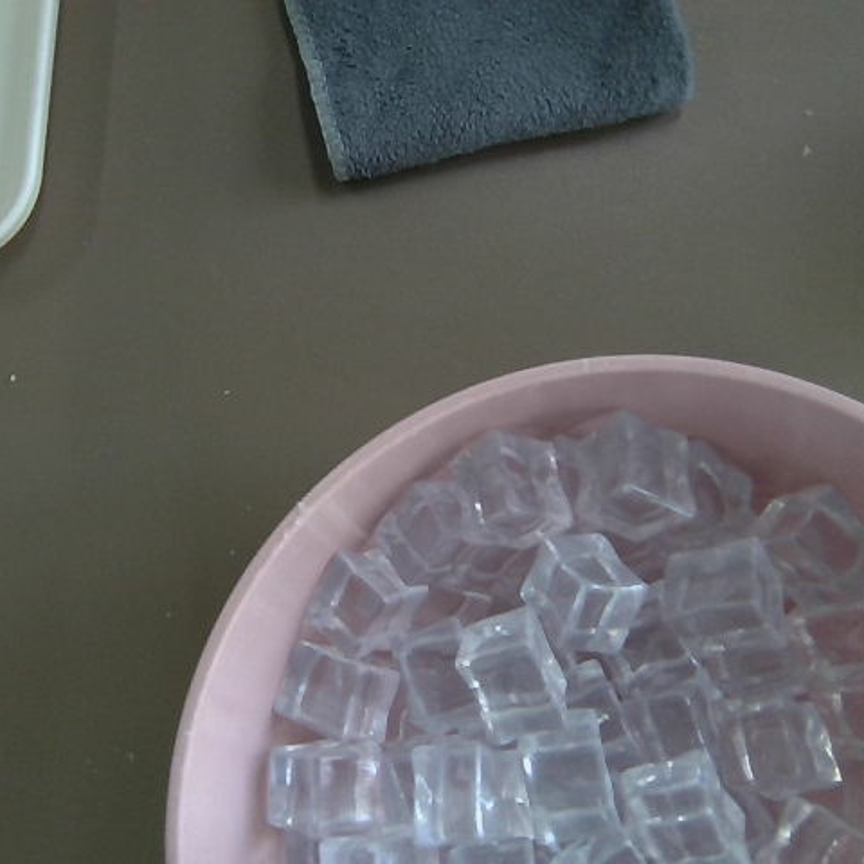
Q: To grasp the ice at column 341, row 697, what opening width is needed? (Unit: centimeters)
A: 2.9 cm
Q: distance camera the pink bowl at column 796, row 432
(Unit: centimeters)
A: 18.5 cm
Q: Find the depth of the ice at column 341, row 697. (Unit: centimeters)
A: 22.0 cm
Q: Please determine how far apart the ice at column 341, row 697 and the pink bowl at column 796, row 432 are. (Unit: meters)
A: 0.129 m
